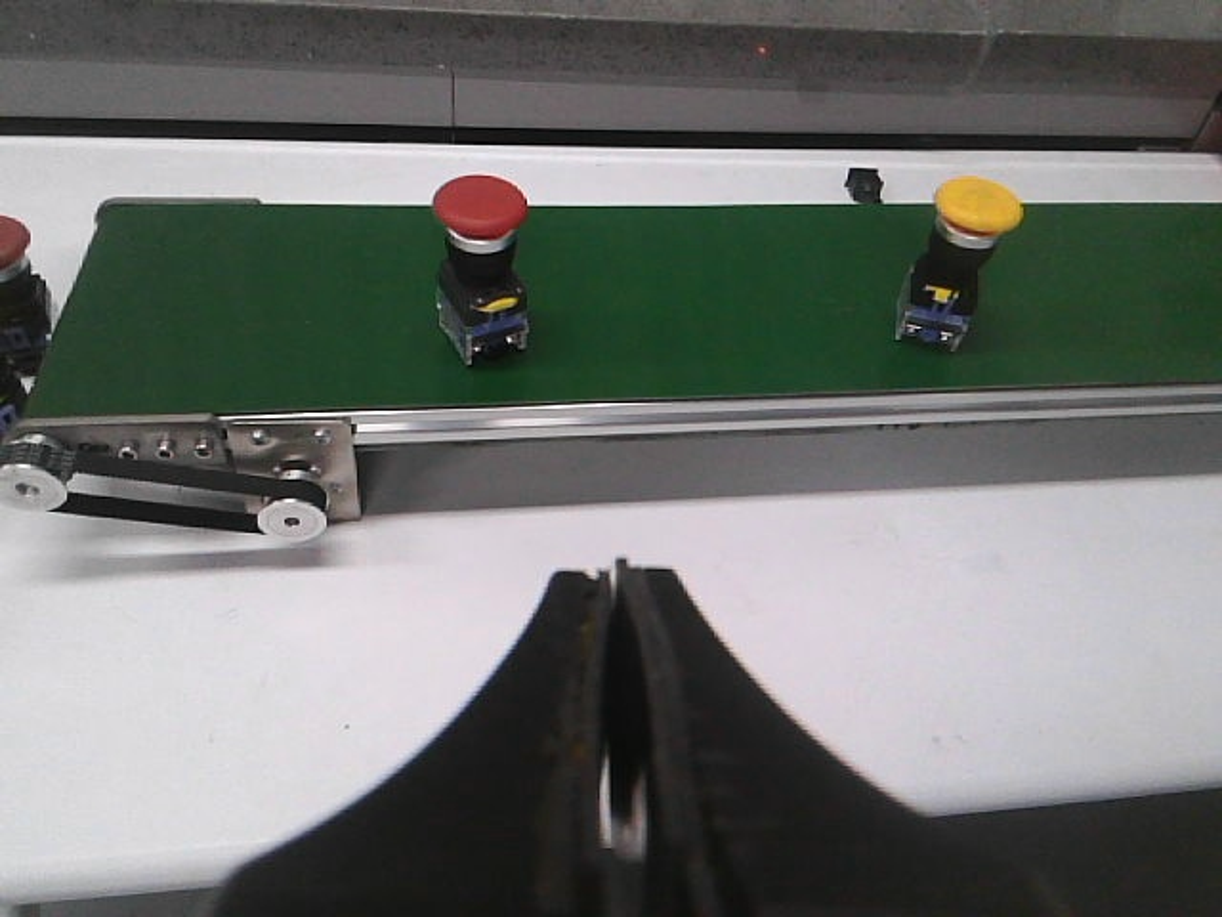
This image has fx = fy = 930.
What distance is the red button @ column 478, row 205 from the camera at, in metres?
0.381 metres
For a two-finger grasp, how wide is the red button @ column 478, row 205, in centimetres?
3.8 centimetres
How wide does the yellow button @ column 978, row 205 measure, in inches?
1.4 inches
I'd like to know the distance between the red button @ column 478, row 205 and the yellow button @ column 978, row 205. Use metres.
0.213 metres
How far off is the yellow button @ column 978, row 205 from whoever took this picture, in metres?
0.405 metres
